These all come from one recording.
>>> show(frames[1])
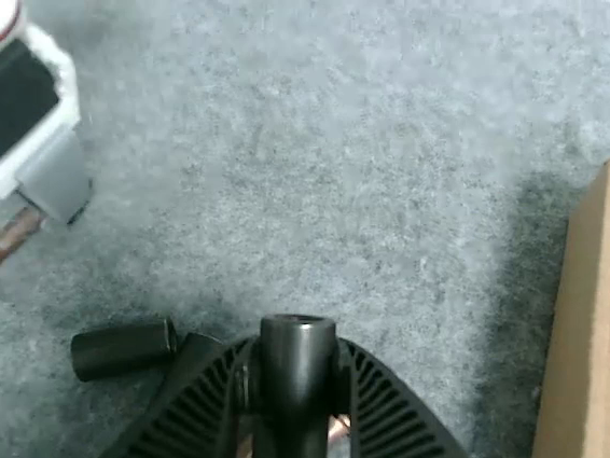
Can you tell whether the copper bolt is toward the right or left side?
left
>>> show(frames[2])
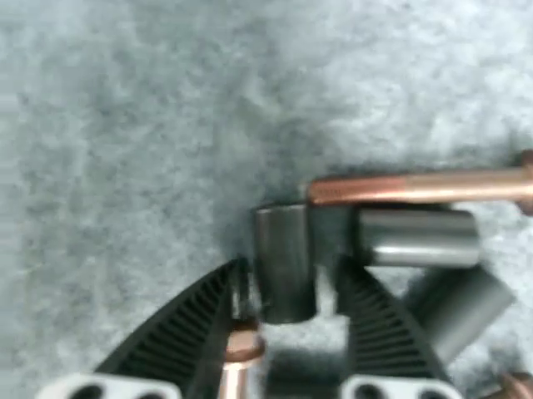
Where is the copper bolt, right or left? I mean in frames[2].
right
